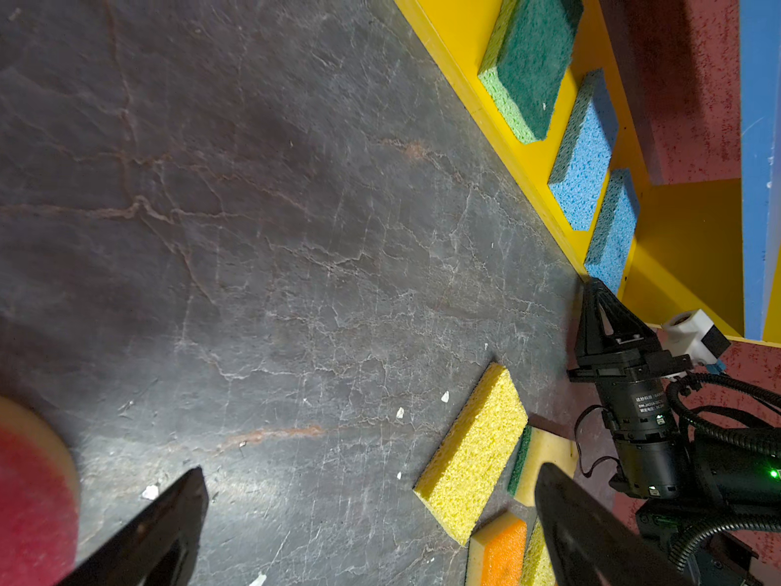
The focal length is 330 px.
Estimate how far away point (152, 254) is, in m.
0.130
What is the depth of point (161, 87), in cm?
12.6
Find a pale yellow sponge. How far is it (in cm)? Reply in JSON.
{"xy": [455, 484], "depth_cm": 25.3}
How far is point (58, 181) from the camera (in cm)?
11.1
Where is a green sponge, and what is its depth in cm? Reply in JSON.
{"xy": [528, 56], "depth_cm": 22.1}
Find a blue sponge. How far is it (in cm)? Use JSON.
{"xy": [580, 167], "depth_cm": 30.3}
